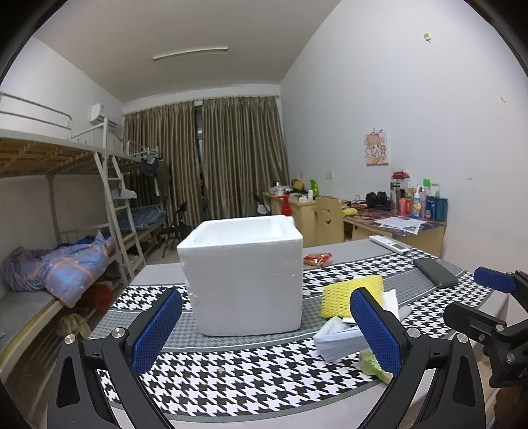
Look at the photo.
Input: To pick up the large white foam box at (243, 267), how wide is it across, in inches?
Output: About 6.5 inches, judging by the image.
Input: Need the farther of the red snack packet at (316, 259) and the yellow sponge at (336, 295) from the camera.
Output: The red snack packet.
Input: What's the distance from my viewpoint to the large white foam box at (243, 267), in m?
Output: 0.270 metres, roughly.
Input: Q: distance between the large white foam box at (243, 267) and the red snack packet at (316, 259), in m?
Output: Somewhere around 0.328 metres.
